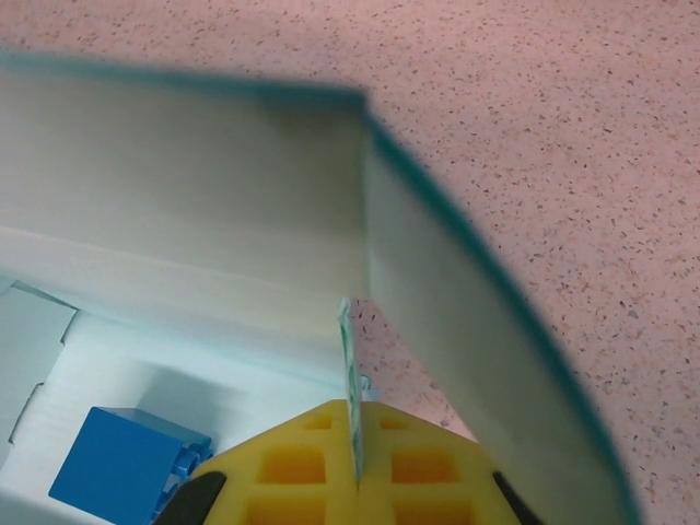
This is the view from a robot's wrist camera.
The surface at (313, 26) appears at a camera distance of 29 centimeters.
The surface at (372, 65) appears at a camera distance of 28 centimeters.
The surface at (391, 229) appears at a camera distance of 23 centimeters.
The surface at (175, 22) appears at a camera distance of 29 centimeters.
The surface at (247, 409) appears at a camera distance of 19 centimeters.
The surface at (81, 283) appears at a camera distance of 21 centimeters.
Along the camera's viewing axis, the surface at (200, 143) is 25 centimeters out.
The direct distance between the surface at (391, 229) and the surface at (81, 283) works out to 16 centimeters.
